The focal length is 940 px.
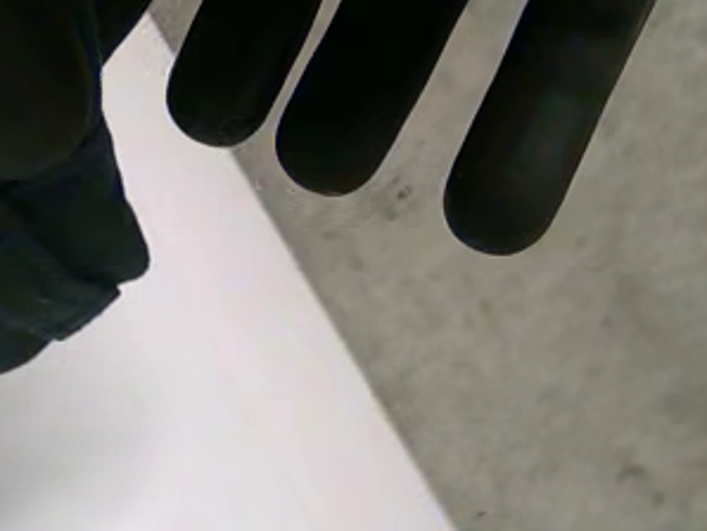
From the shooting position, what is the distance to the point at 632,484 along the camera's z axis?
554 mm

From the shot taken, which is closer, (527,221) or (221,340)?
(527,221)

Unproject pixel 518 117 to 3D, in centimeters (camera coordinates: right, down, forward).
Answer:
(2.1, -1.9, 12.5)

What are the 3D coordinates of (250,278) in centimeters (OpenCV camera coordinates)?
(-5.6, 0.7, 50.1)

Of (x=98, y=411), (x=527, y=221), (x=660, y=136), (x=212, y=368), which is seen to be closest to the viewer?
(x=527, y=221)

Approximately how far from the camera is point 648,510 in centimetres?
55.3

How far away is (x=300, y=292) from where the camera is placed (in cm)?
56.0

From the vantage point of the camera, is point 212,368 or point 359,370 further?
point 359,370

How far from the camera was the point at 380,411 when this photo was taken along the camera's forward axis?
1.876 ft

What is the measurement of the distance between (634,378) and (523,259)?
88 mm

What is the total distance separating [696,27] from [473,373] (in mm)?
226

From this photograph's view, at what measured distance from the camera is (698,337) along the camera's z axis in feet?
1.76

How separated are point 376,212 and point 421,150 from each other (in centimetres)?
4.6

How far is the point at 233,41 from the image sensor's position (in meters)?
0.13

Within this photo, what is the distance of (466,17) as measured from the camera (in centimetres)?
55.1

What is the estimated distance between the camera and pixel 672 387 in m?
0.54

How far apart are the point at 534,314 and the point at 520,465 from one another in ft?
0.29

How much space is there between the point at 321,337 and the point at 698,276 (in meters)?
0.21

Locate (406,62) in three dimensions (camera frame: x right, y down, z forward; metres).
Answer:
(0.007, -0.029, 0.137)

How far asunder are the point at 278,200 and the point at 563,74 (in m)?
0.47

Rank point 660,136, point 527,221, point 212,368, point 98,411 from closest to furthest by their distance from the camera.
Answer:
1. point 527,221
2. point 98,411
3. point 212,368
4. point 660,136

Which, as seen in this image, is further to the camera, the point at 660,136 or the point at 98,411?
the point at 660,136

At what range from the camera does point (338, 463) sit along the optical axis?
1.547 ft
